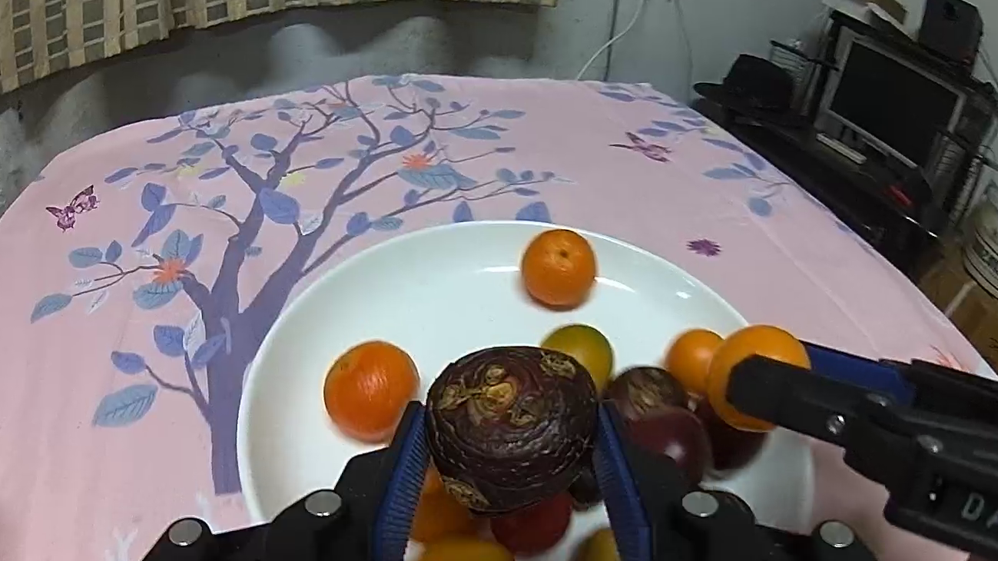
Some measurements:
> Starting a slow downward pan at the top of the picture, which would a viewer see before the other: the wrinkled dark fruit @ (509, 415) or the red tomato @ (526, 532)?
the wrinkled dark fruit
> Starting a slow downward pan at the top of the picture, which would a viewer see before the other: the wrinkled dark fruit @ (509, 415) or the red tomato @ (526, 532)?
the wrinkled dark fruit
